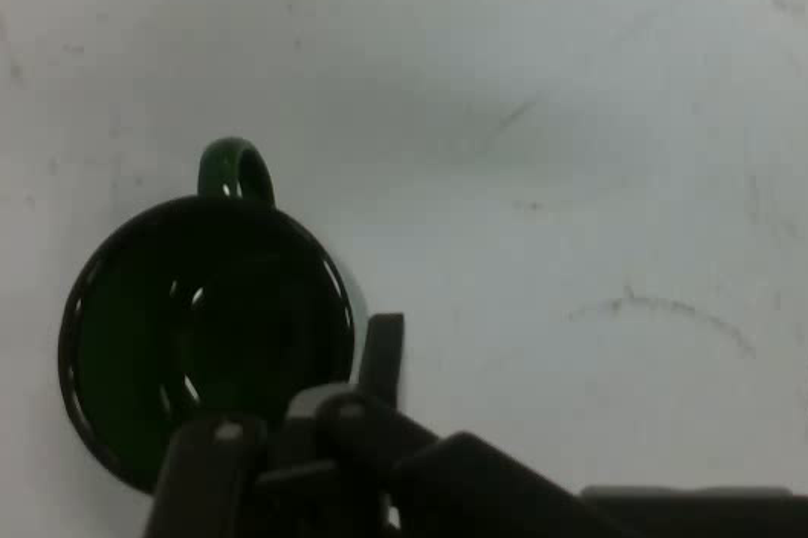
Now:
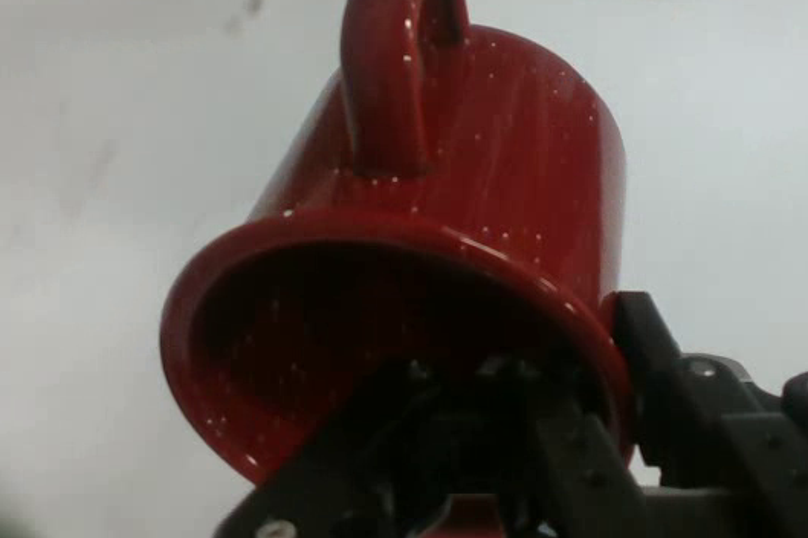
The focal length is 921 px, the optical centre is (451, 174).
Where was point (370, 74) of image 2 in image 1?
moved
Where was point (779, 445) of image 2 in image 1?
on the gripper
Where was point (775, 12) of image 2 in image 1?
out of view
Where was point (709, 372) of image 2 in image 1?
on the gripper
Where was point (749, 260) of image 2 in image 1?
out of view
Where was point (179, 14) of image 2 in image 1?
out of view
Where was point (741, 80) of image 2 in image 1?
out of view
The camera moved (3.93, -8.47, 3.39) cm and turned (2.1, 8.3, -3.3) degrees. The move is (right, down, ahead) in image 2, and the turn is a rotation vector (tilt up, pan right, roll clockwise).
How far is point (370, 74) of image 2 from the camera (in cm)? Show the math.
Same point in image 1: it moved, so can't triangulate
Depth ≈ 13.5 cm
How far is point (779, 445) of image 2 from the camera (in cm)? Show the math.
Same point in image 1: it moves with the camera, so can't triangulate
Depth ≈ 11.2 cm
